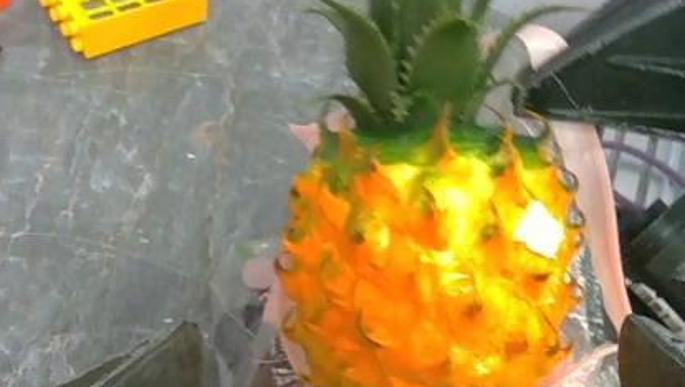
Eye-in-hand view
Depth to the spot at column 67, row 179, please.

Approx. 18.9 inches

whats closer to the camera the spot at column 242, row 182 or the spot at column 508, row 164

The spot at column 508, row 164

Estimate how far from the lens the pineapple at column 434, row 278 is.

Approx. 7.8 inches

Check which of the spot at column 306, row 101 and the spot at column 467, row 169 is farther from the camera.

The spot at column 306, row 101

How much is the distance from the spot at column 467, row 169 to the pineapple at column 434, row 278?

Approx. 1.3 inches

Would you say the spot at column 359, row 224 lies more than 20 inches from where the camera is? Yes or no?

No

